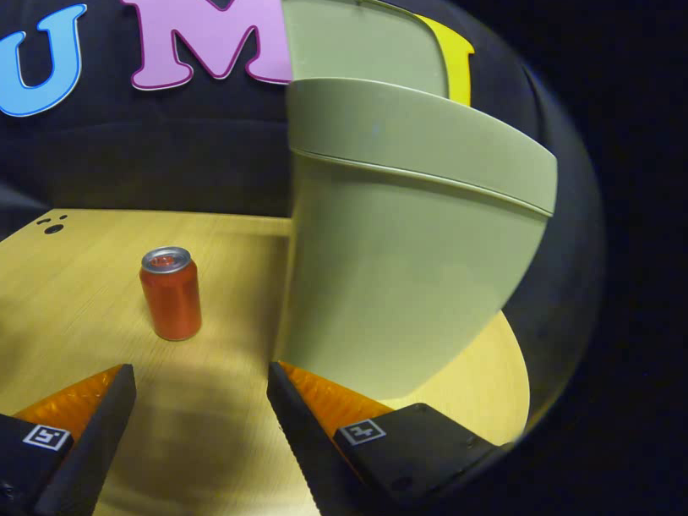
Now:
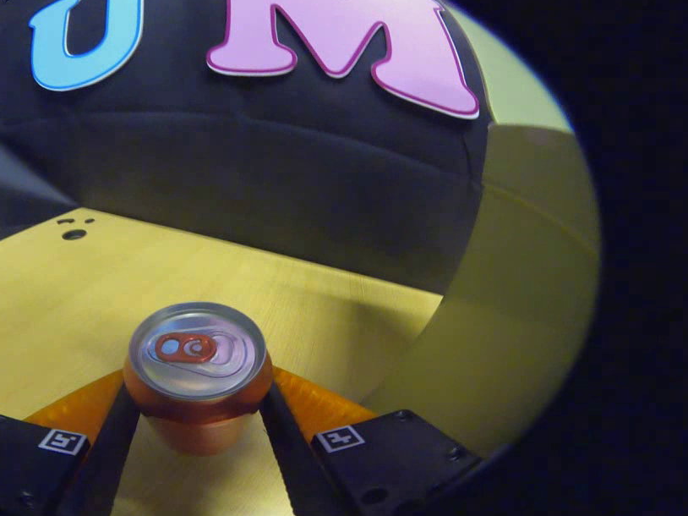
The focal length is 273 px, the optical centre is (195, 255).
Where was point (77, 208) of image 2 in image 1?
[50, 210]
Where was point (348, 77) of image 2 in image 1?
[229, 77]
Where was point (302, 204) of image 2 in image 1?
[219, 172]
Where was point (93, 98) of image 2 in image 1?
[51, 119]
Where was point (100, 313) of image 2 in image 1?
[88, 273]
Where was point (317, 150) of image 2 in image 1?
[219, 132]
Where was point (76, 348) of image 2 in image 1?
[77, 297]
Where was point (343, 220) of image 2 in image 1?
[253, 178]
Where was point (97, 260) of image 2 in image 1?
[77, 242]
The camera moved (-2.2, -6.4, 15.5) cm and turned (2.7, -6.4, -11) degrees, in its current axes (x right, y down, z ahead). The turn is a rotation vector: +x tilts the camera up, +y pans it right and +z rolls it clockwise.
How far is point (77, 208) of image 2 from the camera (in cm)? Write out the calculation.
Same point in image 1: (50, 210)
Lens distortion: too large to triangulate
Depth by eye ≈ 76.9 cm
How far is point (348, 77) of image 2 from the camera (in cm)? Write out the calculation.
Same point in image 1: (229, 77)
Lens distortion: too large to triangulate
Depth by eye ≈ 23.5 cm
